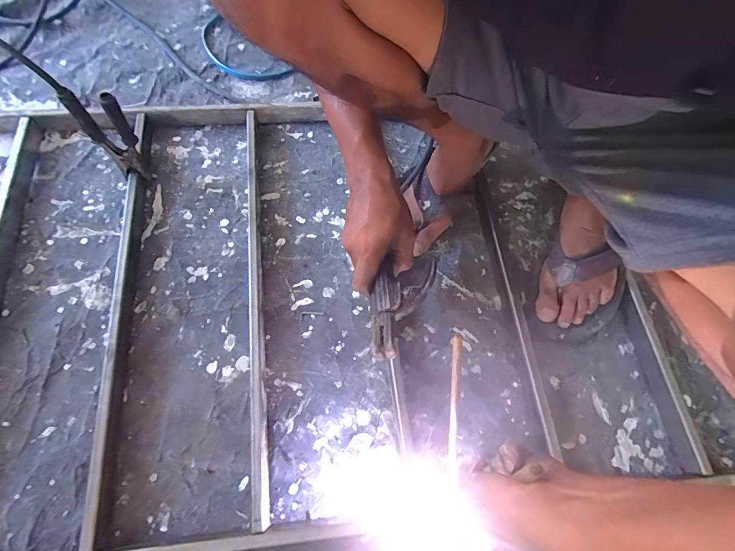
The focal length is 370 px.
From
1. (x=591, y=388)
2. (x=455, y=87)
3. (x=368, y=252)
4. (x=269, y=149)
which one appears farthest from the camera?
(x=269, y=149)

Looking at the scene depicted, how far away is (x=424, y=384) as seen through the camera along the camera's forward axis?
1.625ft

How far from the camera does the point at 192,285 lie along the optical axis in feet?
1.748

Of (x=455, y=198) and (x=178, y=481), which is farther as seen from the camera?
(x=455, y=198)

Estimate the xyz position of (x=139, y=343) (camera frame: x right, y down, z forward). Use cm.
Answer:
(-30.5, 9.1, 49.6)

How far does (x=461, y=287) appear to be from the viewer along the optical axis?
0.538 meters

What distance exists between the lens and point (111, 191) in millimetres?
592

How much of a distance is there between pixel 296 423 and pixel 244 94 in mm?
576

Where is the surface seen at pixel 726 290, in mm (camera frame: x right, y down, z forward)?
(255, 10, 265)

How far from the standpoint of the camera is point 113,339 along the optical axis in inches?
18.25

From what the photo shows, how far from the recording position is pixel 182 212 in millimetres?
576

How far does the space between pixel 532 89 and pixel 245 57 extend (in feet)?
1.910

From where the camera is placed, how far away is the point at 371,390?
19.35 inches

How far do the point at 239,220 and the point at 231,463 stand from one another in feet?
1.123

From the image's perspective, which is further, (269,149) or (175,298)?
(269,149)

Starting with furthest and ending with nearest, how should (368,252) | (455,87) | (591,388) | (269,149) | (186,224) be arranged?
(269,149)
(186,224)
(591,388)
(368,252)
(455,87)

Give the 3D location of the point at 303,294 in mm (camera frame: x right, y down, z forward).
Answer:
(-93, 28, 539)

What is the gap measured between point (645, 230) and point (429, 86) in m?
0.223

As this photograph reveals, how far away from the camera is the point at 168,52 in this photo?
2.344ft

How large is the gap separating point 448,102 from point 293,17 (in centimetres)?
16.4

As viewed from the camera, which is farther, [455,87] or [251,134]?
[251,134]

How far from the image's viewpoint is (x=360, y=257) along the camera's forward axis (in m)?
0.409

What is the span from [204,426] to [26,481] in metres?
0.202
